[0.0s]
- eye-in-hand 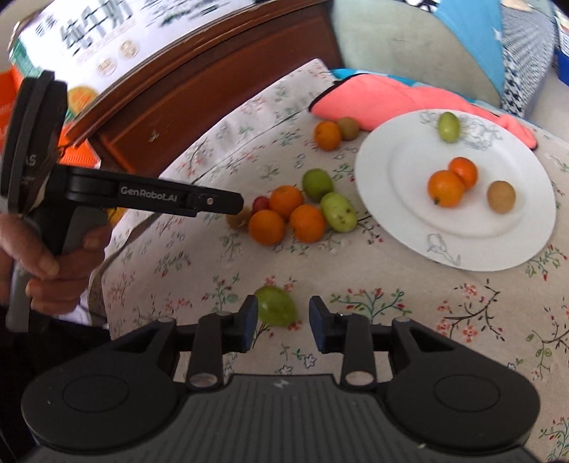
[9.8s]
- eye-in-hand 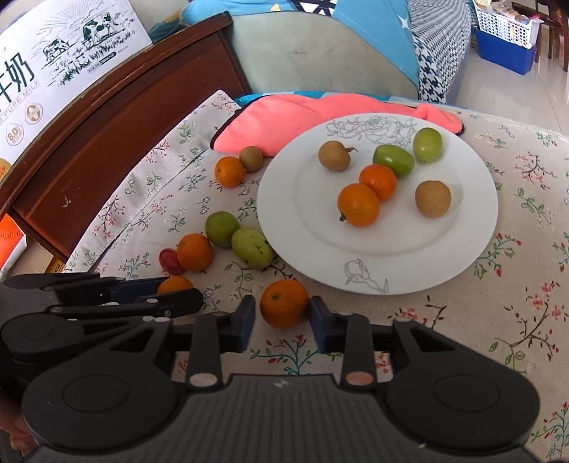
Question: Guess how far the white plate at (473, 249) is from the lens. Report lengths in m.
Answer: 0.141m

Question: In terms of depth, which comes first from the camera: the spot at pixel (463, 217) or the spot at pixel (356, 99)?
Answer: the spot at pixel (463, 217)

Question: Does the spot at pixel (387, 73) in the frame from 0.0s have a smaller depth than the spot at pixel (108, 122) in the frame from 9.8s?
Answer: nope

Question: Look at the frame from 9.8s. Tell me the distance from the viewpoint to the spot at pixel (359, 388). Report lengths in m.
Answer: 0.054m

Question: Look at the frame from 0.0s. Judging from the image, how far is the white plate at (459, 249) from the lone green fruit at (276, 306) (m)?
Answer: 0.139m

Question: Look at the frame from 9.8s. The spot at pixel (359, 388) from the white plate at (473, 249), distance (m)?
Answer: 0.142m

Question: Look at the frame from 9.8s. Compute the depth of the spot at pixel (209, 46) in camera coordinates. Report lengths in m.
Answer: 0.359m

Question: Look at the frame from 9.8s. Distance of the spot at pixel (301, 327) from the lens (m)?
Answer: 0.166m

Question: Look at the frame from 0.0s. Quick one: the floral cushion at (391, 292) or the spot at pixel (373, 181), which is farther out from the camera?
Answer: the spot at pixel (373, 181)

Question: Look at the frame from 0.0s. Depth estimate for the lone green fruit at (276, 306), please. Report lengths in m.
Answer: 0.174m

